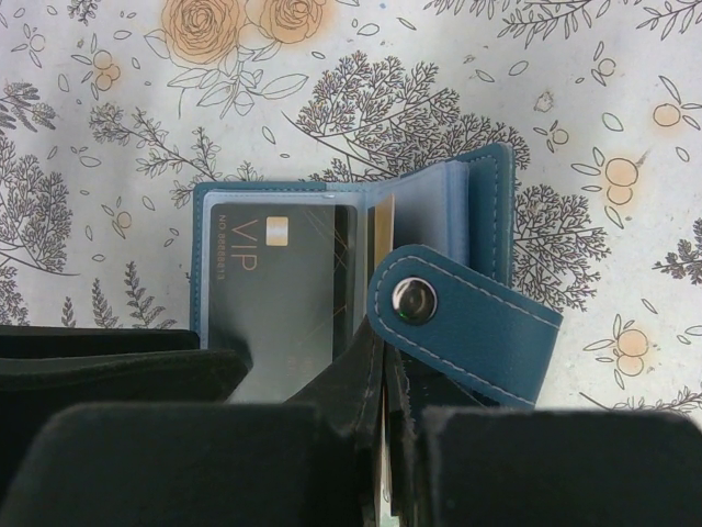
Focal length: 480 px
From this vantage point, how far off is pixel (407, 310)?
~0.096 m
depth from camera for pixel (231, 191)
~0.187 m
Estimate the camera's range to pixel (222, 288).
~0.186 m
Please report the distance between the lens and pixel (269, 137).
~0.197 m
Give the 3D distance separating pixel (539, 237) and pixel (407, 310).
~0.093 m
